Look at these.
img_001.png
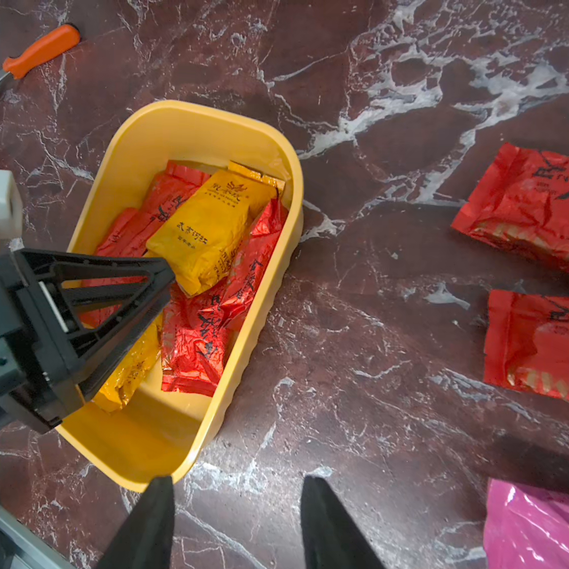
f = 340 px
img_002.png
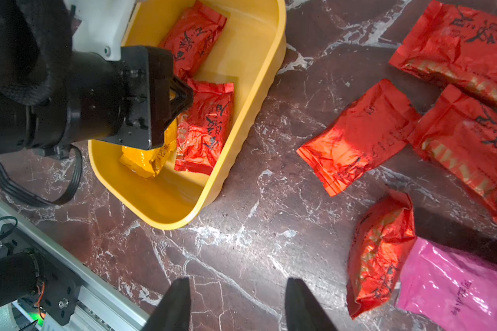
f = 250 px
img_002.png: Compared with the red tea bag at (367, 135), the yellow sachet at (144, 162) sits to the left in the photo.
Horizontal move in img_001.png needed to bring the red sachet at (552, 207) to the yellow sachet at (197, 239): left.
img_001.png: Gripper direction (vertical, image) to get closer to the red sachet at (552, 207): up.
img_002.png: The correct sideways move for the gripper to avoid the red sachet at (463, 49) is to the left.
